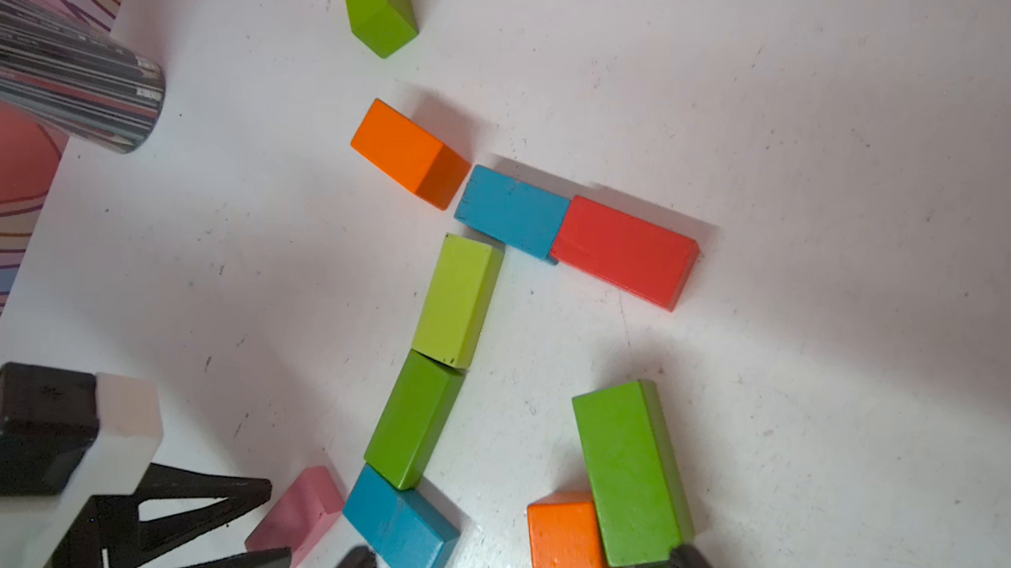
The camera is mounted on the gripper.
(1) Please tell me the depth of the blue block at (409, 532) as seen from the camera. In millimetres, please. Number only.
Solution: 244
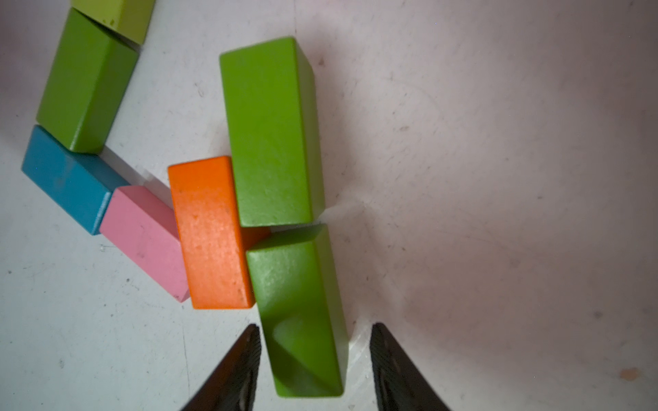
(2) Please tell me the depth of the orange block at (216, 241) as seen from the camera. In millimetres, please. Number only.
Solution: 96
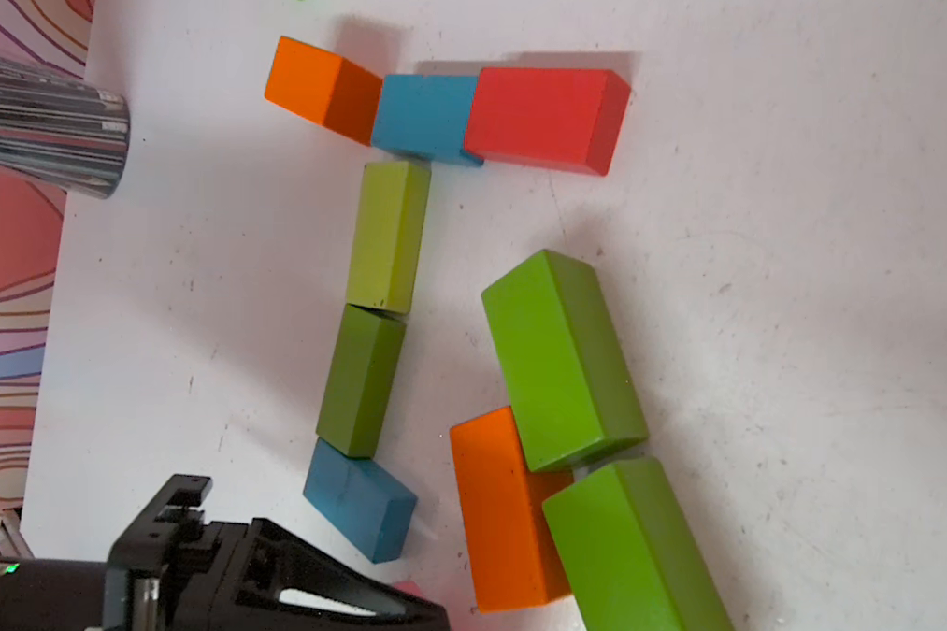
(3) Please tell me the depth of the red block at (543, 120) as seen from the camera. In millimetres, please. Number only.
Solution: 221
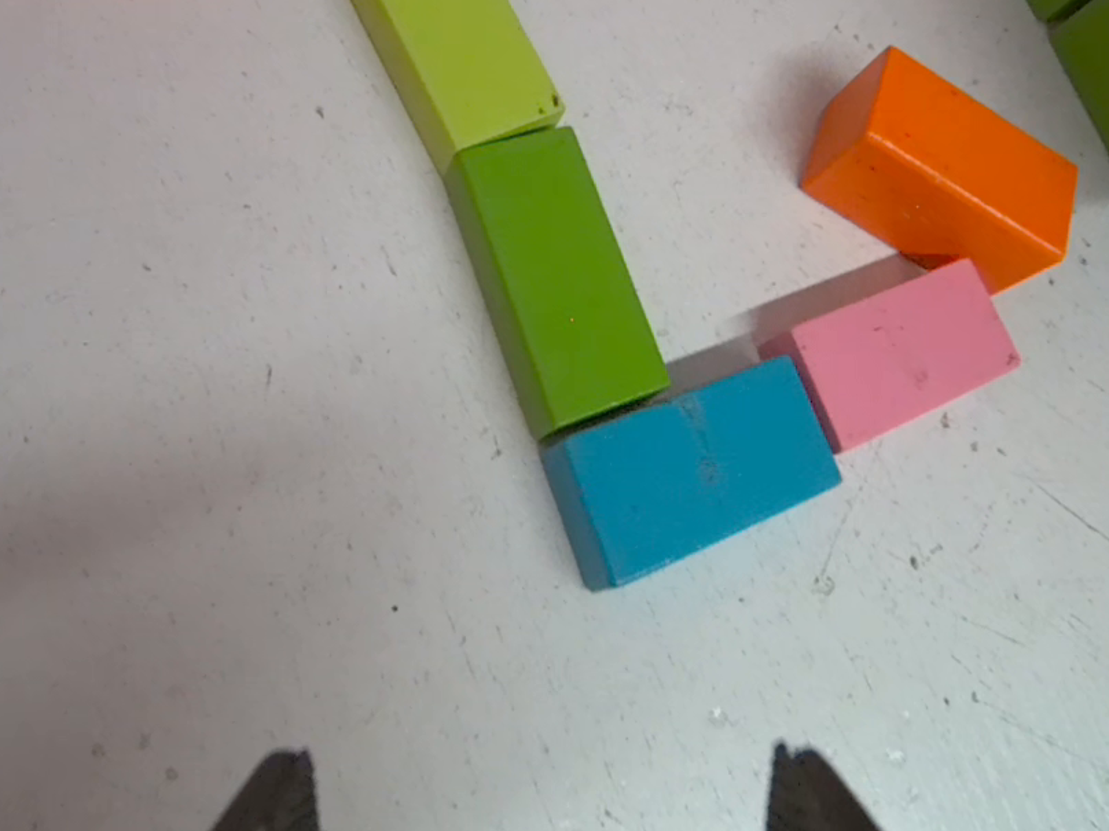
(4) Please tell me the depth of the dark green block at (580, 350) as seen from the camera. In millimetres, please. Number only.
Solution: 193
